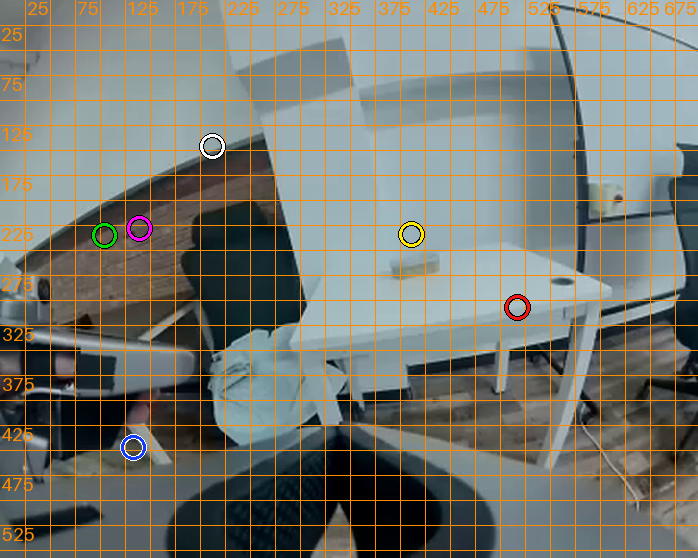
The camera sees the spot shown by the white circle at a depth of 1.07 m.
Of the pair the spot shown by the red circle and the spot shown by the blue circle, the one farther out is the spot shown by the blue circle.
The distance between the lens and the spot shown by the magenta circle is 1.33 m.
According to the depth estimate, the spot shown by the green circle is 1.36 m from the camera.
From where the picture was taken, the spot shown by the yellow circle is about 1.23 m away.
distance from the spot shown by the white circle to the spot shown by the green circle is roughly 1.03 m
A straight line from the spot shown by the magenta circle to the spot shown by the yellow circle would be 1.51 m long.
